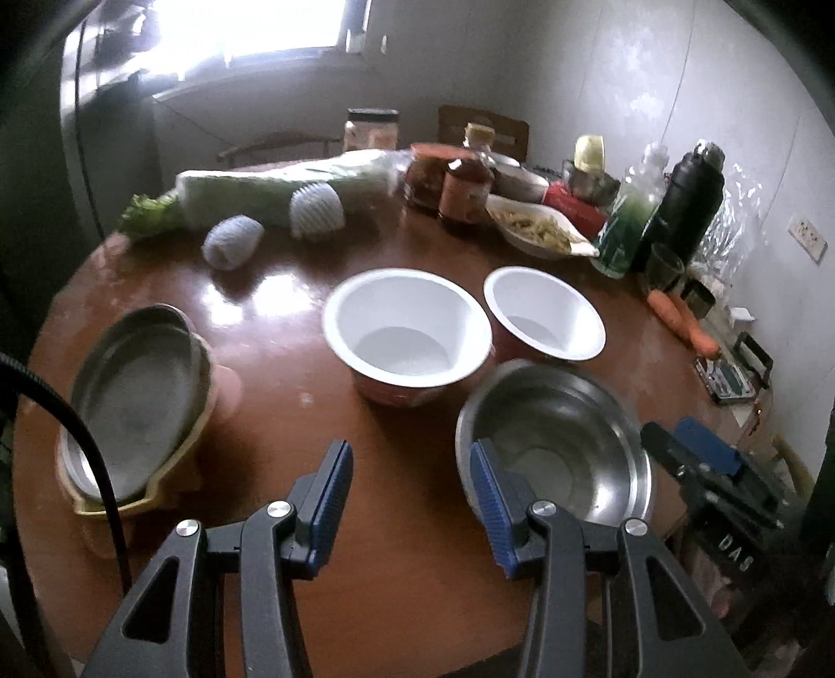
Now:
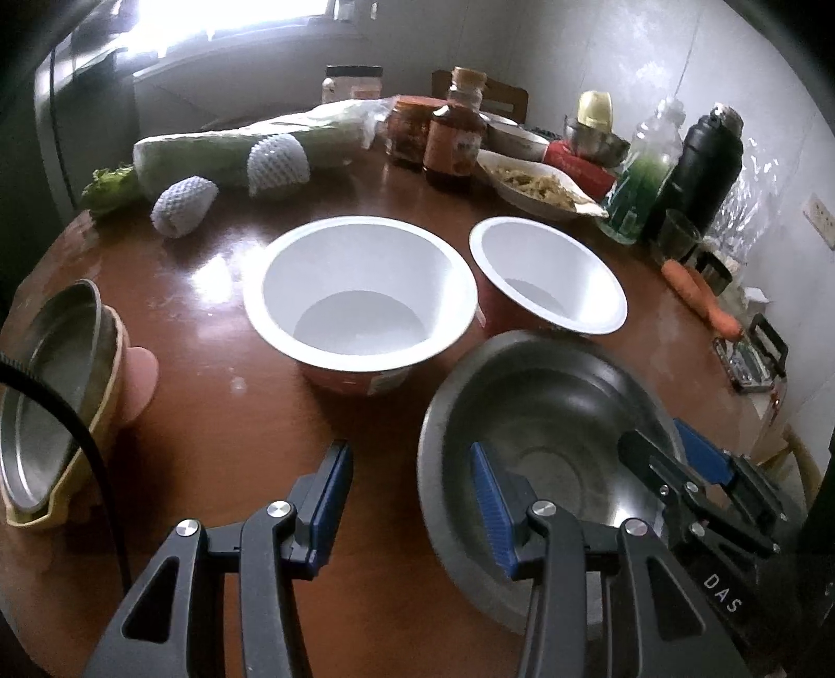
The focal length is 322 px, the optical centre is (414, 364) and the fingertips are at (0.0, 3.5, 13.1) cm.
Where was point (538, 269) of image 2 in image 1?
[536, 308]
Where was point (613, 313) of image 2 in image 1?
[594, 344]
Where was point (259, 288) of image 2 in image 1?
[333, 325]
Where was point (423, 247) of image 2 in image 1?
[448, 296]
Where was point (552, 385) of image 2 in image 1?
[548, 400]
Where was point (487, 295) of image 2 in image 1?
[497, 333]
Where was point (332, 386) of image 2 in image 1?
[384, 400]
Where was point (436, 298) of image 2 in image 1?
[459, 335]
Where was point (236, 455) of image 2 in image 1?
[308, 453]
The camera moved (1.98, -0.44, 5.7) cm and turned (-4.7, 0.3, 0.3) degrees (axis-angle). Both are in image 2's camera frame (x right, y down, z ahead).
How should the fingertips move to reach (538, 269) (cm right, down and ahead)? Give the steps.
In image 1: (536, 308)
Lens distortion: too large to triangulate
Depth ≈ 22.5 cm
Right of the camera ≈ 9.4 cm
Down from the camera ≈ -7.2 cm
Offset = (right, down, depth) - fingertips = (9.4, -7.2, 22.5) - (0.0, 3.5, 13.1) = (9.4, -10.7, 9.4) cm
Is that point where the fingertips would close? no
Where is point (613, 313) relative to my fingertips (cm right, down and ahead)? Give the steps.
In image 1: (594, 344)
Lens distortion: too large to triangulate
Depth ≈ 16.6 cm
Right of the camera ≈ 12.0 cm
Down from the camera ≈ -3.1 cm
Offset = (right, down, depth) - fingertips = (12.0, -3.1, 16.6) - (0.0, 3.5, 13.1) = (12.0, -6.6, 3.5) cm
Is that point where the fingertips would close? no
